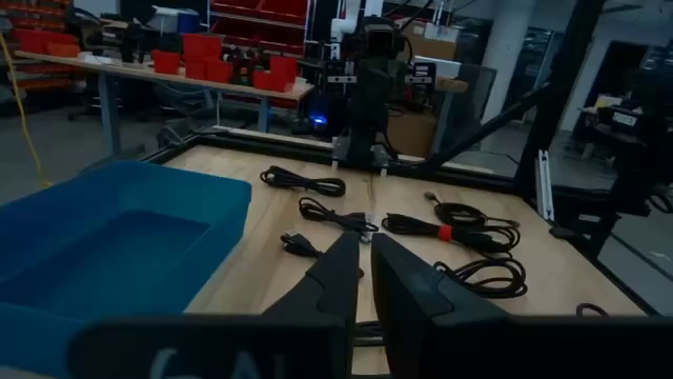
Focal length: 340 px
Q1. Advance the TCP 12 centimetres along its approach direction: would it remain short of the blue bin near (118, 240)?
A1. Yes

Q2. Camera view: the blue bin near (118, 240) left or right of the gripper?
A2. Left

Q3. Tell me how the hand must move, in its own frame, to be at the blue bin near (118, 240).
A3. Left: 27.2 centimetres; down: 13.4 centimetres; forward: 25.8 centimetres

